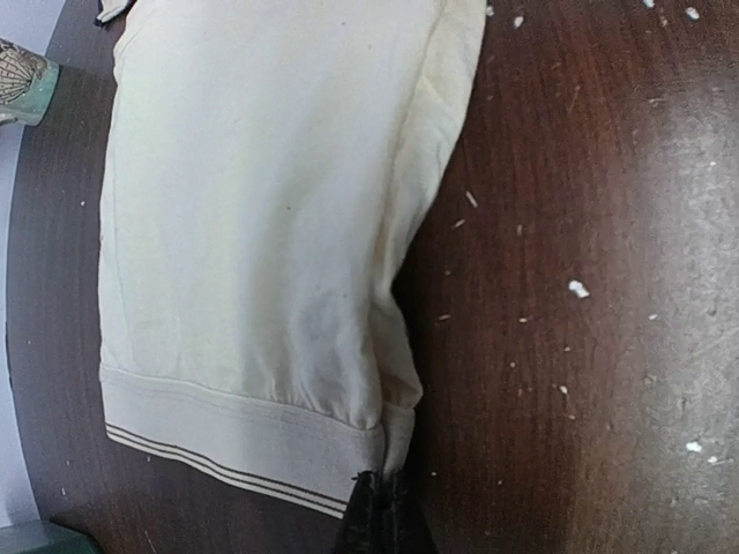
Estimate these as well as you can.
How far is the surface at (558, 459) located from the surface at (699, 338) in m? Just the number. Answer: 0.045
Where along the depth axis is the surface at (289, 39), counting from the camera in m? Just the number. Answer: 0.117
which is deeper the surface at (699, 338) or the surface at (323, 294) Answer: surface at (323, 294)
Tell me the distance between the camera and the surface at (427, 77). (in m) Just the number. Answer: 0.096
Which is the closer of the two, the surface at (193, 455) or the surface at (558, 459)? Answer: surface at (558, 459)
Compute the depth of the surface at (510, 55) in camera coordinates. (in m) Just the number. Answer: 0.089
